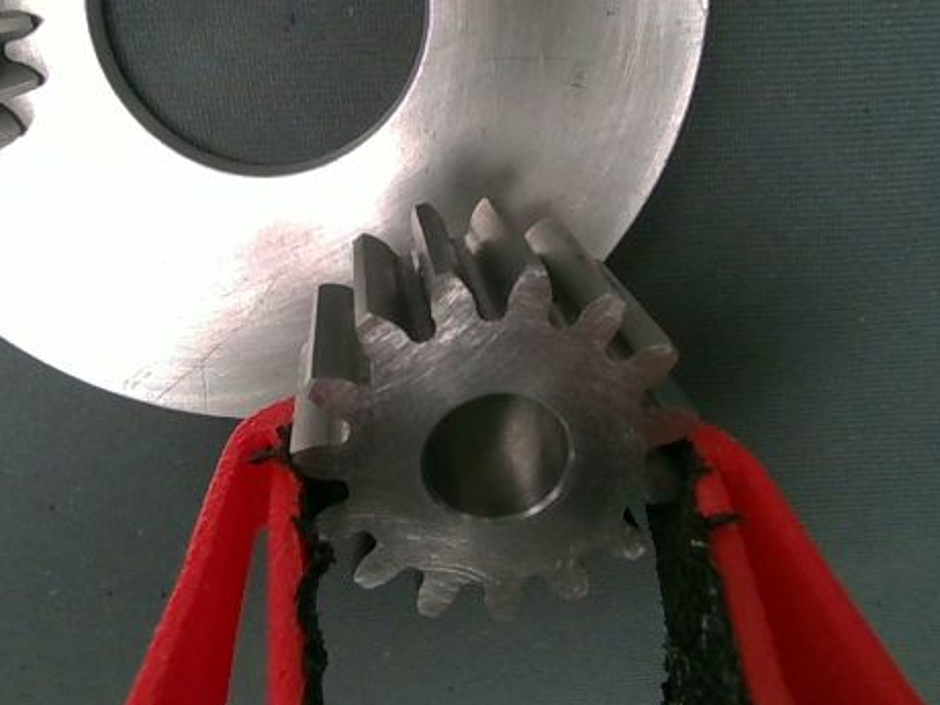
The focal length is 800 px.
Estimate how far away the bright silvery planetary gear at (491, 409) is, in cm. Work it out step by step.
True span ≈ 4.8 cm
Opposite edges: (434, 614), (544, 220)
Apparent span = √((544 − 434)² + (614 − 220)²) = 409 px
Depth = focal length × true span / apparent span = 800 × 4.8 / 409 = 9.4 cm
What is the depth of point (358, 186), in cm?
12.9
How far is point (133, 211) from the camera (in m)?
0.13
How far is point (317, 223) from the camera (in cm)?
13.0
